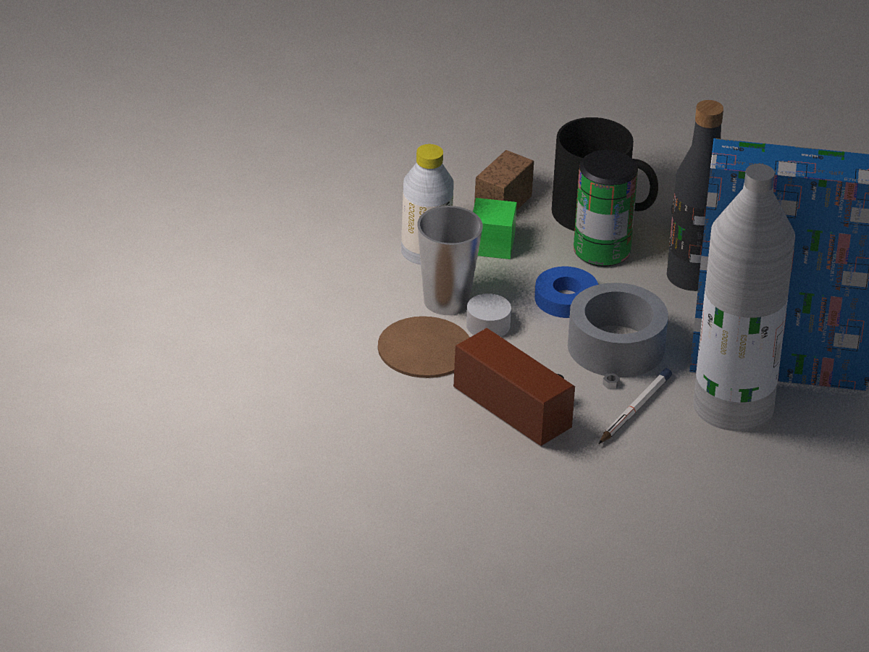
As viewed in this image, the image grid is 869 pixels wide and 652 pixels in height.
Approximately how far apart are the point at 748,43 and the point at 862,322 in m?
0.692

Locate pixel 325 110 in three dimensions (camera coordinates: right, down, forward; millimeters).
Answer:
(-131, -260, 4218)

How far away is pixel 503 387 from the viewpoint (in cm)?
374.0

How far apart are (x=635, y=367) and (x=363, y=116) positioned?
57.2cm

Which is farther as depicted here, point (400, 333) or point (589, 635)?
point (400, 333)

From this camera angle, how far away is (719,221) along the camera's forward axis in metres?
3.651

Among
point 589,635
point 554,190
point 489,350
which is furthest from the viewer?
point 554,190

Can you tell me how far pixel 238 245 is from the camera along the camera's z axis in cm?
399.9

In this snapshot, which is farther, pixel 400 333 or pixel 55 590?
pixel 400 333

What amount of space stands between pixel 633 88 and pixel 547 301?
469 millimetres

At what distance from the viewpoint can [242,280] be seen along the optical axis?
394.7cm

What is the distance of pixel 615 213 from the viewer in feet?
12.932

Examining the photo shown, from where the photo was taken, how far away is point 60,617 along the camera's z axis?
350.1 cm

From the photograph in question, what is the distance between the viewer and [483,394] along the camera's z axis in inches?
148.56

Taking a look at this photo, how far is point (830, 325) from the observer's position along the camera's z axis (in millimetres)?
3782

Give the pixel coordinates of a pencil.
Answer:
[636, 404]

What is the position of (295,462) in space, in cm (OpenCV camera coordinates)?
(-14.7, 14.4, 370.2)

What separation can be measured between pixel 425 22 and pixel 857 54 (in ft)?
1.772
